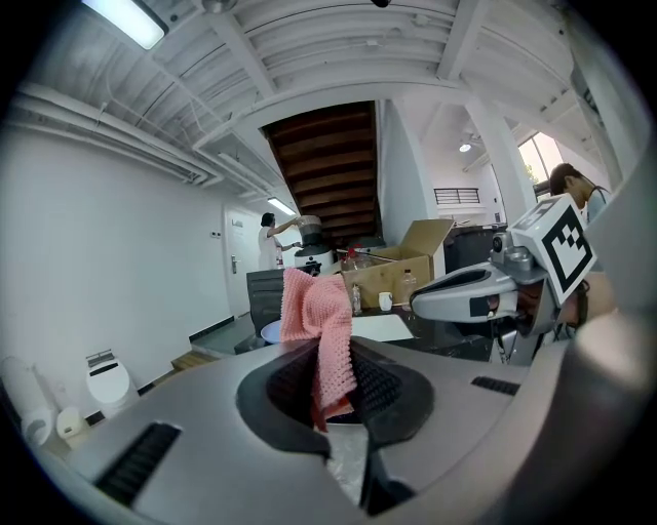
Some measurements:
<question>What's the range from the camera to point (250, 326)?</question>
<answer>2171 millimetres</answer>
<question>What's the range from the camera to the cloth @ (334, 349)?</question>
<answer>90 millimetres</answer>
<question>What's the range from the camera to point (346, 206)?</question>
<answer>2470 millimetres</answer>
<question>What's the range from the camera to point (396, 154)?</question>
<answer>1405 millimetres</answer>
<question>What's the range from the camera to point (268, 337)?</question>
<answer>583 millimetres</answer>
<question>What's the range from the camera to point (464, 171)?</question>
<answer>2562 millimetres</answer>
